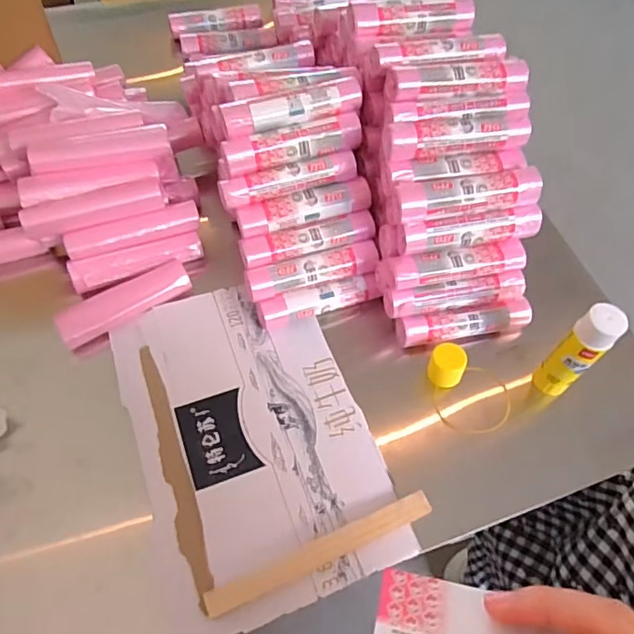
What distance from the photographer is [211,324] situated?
486 millimetres

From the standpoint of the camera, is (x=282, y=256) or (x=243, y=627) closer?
(x=243, y=627)

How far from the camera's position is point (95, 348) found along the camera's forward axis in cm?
46.6

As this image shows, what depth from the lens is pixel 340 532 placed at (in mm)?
395

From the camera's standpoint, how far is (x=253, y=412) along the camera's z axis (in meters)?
0.442

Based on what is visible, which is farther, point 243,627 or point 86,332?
point 86,332

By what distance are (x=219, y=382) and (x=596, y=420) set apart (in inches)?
12.87

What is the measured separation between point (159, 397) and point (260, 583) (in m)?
0.167

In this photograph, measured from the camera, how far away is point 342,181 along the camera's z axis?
47.0 cm

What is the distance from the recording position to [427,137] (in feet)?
1.383

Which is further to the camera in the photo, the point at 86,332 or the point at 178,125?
the point at 178,125

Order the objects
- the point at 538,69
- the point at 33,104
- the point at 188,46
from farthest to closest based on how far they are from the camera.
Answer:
the point at 538,69 > the point at 188,46 > the point at 33,104

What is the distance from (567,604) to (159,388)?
33.8cm

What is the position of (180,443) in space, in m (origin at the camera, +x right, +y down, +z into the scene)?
(-0.110, 0.102, 0.424)

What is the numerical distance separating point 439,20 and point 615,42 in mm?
1316

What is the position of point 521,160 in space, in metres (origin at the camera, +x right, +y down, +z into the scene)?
(0.173, -0.132, 0.445)

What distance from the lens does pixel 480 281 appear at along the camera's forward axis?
460 mm

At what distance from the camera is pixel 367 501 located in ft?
1.338

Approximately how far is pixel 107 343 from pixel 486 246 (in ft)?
1.134

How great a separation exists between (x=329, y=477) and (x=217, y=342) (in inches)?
6.13

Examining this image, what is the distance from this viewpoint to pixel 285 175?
0.453 meters

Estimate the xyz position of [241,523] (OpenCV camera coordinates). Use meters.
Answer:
(-0.057, 0.155, 0.396)

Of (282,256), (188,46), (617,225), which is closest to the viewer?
(282,256)
